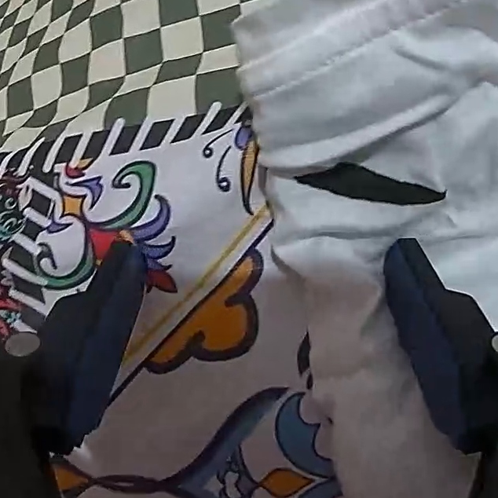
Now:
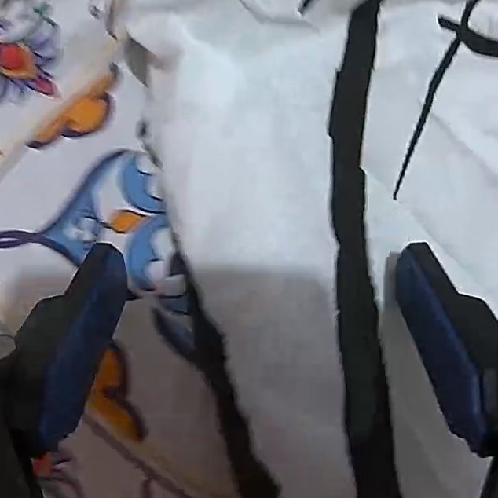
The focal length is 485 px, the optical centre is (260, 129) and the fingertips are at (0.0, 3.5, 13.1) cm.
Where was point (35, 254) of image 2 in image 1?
out of view
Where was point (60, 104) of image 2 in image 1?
[182, 303]
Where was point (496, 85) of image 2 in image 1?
out of view
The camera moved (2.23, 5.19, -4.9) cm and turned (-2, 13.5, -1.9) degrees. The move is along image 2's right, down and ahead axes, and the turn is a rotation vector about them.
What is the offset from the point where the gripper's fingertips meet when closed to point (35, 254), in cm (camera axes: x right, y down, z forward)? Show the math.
Match in image 1: out of view, so can't triangulate
Depth ≈ 13.8 cm
Right of the camera ≈ -7.1 cm
Down from the camera ≈ 3.9 cm
From the fingertips = (right, down, depth) − fingertips = (-7.1, 3.9, 13.8) − (0.0, 3.5, 13.1) = (-7.1, 0.4, 0.7) cm
If I closed now, would that point be between the fingertips? no
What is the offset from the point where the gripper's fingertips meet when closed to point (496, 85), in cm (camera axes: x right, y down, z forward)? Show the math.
Match in image 1: out of view, so can't triangulate
Depth ≈ 14.9 cm
Right of the camera ≈ 8.0 cm
Down from the camera ≈ -1.5 cm
From the fingertips = (right, down, depth) − fingertips = (8.0, -1.5, 14.9) − (0.0, 3.5, 13.1) = (8.0, -5.0, 1.8) cm
If I closed now, would that point be between the fingertips? no
